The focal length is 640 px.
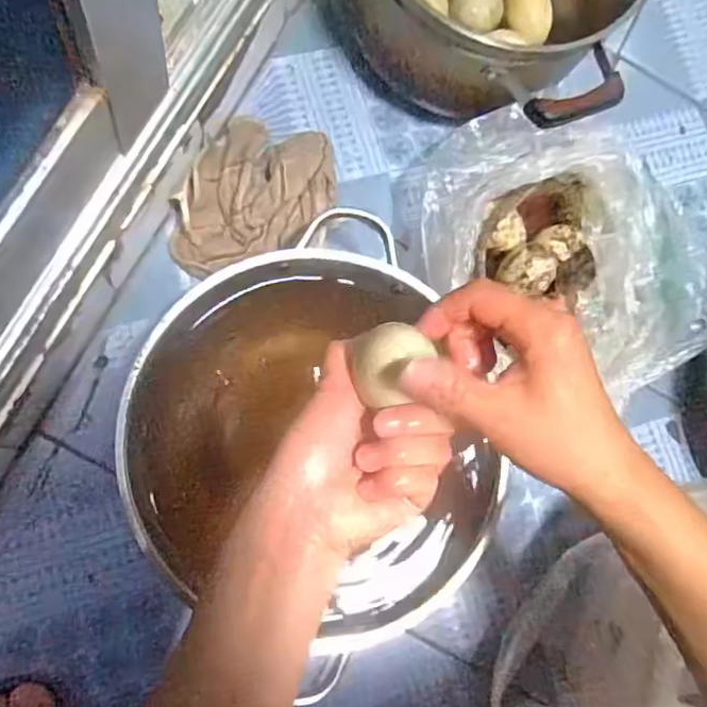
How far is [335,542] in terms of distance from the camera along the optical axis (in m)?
0.309

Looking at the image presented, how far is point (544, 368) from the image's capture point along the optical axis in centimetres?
30.7

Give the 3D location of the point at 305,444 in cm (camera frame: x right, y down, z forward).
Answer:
(-2.4, 4.5, 31.4)

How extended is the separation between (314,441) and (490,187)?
300mm

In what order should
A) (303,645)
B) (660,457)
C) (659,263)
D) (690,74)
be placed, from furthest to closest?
(690,74), (660,457), (659,263), (303,645)

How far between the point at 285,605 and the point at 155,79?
1.202ft

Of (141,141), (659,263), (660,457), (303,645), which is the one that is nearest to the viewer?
(303,645)

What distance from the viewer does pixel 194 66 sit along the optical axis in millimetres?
487

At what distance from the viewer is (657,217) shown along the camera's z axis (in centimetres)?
56.4

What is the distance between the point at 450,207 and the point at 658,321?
0.646 ft

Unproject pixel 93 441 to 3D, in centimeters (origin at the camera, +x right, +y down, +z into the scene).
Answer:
(-22.2, 7.5, 53.0)

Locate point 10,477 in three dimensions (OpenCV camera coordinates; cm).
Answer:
(-28.3, 10.2, 50.7)

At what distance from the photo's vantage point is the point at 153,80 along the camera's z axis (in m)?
0.451

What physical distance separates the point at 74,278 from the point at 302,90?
292 mm

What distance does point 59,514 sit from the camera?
513 mm

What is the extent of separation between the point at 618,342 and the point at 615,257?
0.233 feet

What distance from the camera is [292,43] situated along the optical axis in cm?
61.8

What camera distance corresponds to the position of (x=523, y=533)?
0.589 m

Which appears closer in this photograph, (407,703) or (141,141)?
(141,141)

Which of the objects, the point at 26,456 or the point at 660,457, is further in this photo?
the point at 660,457

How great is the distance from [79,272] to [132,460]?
0.145 metres

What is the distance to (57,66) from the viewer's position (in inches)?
13.94

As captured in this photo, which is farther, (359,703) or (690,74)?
(690,74)
